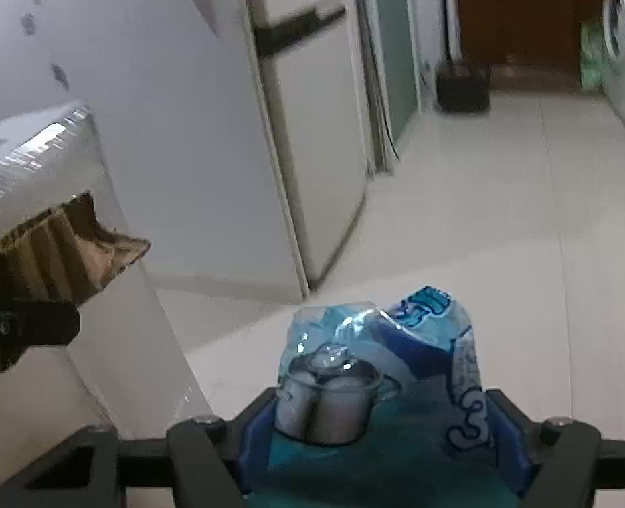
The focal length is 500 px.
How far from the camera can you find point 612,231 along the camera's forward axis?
1330 mm

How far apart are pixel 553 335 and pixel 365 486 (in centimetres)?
110.5

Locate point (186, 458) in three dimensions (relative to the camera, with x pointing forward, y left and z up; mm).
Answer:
(81, 23, -35)

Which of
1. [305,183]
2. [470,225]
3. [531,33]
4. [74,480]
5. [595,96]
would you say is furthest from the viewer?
[531,33]

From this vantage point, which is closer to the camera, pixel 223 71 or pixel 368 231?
pixel 223 71

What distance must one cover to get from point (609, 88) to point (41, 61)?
8.186ft

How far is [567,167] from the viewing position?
169.7cm

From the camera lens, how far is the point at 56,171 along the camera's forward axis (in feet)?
1.494

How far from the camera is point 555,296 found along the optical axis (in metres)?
1.167

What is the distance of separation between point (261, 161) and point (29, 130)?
0.699 metres

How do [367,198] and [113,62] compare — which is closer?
[113,62]

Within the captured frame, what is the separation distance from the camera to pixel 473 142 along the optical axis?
1981 mm

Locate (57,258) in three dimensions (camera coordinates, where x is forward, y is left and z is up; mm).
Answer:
(186, 105, -1)

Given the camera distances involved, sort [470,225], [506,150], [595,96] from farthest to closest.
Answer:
[595,96], [506,150], [470,225]

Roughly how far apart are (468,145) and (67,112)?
1.785 meters

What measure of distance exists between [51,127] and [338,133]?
1.040 metres

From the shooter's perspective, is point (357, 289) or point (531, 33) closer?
point (357, 289)

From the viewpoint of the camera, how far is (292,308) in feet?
4.363

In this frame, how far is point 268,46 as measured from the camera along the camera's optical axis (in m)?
0.998

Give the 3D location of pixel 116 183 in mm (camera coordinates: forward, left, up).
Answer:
(1325, 558, 201)

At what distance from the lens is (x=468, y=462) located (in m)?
0.109

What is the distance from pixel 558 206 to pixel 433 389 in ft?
5.221

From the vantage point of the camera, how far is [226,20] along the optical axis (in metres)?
0.947
